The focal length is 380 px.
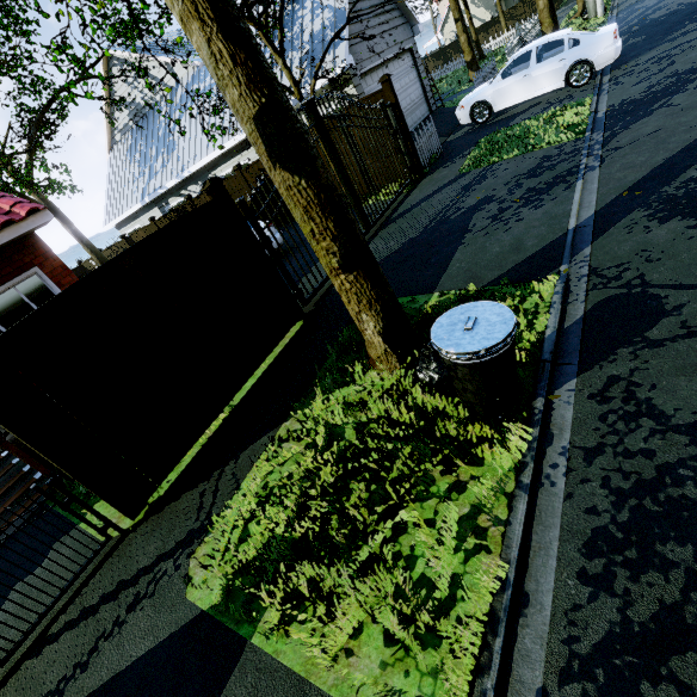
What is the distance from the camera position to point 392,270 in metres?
6.88

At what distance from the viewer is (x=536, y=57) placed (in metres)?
11.3

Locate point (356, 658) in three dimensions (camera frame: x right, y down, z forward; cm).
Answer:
(5, 203, 247)

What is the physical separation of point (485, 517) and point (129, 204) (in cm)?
2350

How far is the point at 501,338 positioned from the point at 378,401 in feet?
5.14

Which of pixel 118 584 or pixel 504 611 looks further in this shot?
pixel 118 584

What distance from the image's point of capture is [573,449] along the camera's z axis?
9.69ft

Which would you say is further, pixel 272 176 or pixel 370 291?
pixel 370 291

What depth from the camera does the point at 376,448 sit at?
3690 mm

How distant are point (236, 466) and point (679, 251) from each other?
5.41 m

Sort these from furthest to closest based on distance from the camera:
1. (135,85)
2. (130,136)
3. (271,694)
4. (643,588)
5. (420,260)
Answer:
1. (130,136)
2. (135,85)
3. (420,260)
4. (271,694)
5. (643,588)

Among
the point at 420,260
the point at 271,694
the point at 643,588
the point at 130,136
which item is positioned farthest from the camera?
the point at 130,136

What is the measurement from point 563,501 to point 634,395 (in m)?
1.09

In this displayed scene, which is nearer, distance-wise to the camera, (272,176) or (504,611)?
(504,611)

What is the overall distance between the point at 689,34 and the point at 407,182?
26.8 feet

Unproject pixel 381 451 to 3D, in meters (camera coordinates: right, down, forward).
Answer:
(0.32, 1.01, 3.72)

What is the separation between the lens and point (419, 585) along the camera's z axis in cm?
266

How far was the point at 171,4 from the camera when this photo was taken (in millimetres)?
2904

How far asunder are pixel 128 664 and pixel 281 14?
1304 cm

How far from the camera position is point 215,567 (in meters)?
3.34

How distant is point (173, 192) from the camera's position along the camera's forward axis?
18753 mm

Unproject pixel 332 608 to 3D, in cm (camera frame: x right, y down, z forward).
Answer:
(-11, 184, 267)

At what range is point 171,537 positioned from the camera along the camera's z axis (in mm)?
4054
